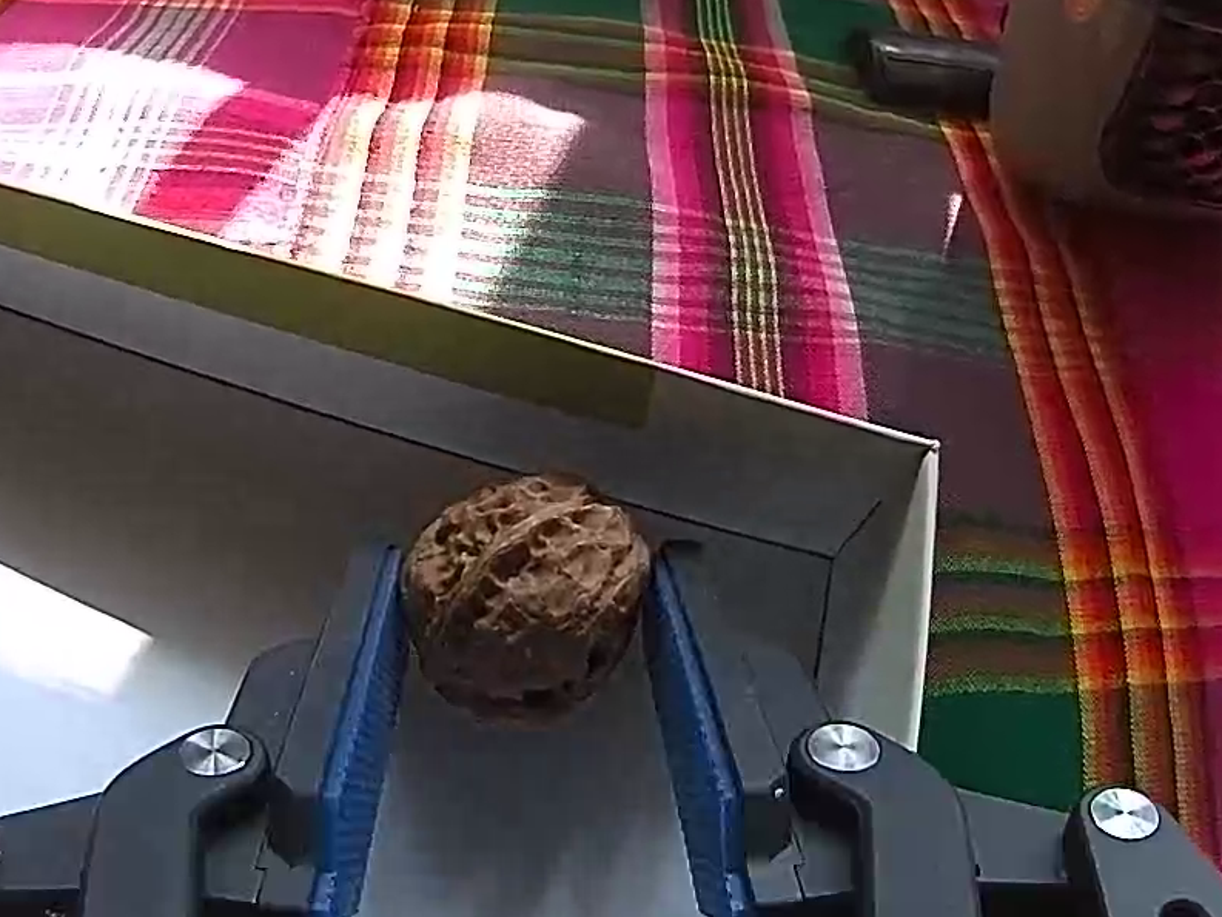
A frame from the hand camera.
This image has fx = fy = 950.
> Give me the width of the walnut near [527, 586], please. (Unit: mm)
Maybe 29 mm.
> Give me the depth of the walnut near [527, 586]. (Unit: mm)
It's 105 mm away.
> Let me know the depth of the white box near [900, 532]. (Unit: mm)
Its depth is about 112 mm.
